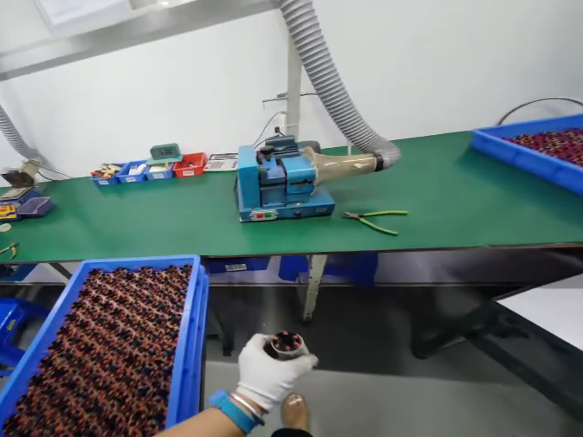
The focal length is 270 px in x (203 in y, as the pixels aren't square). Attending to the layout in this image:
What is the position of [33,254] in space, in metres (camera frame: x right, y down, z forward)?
(-1.237, 0.230, 1.010)

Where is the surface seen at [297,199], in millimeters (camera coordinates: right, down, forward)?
(10, -77, 906)

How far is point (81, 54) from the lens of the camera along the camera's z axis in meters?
0.895

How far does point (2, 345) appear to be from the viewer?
751mm

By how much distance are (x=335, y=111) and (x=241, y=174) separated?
14.36 inches

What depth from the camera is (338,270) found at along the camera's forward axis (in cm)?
140.4

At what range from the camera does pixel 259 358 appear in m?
0.390

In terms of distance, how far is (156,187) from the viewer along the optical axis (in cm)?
118.9

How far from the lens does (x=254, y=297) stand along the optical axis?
157.6 cm

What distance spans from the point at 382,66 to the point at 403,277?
67.58 inches

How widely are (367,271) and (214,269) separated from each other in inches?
26.84

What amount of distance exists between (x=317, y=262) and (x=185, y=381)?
24.23 inches

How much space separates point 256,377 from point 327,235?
776 mm

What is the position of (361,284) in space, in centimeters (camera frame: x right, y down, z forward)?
(29.8, 41.5, 147.0)

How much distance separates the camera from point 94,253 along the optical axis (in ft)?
3.822

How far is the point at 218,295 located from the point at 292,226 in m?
0.821

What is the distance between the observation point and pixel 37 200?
0.956 metres

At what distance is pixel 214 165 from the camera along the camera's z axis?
1.273 metres
